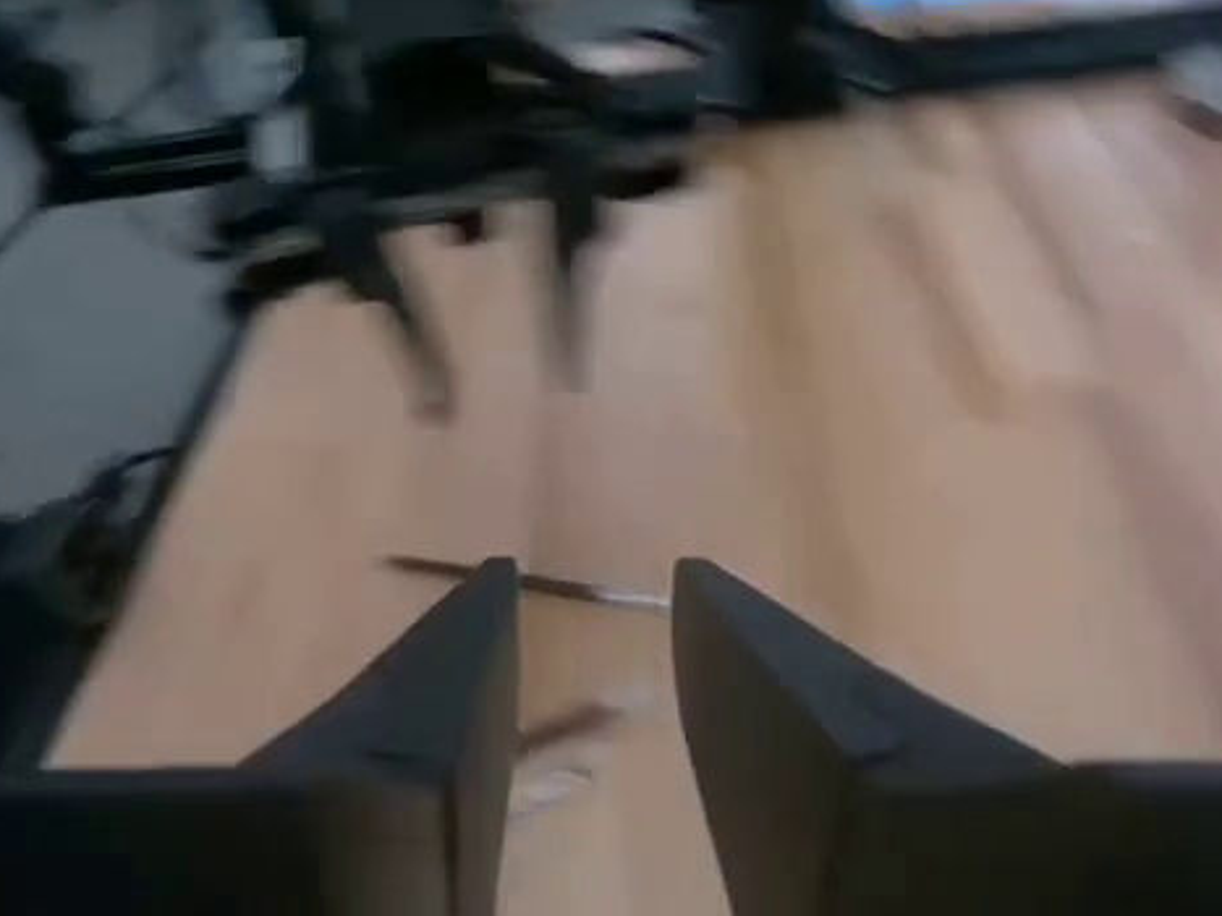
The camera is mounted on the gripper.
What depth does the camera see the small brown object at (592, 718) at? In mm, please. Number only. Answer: 326
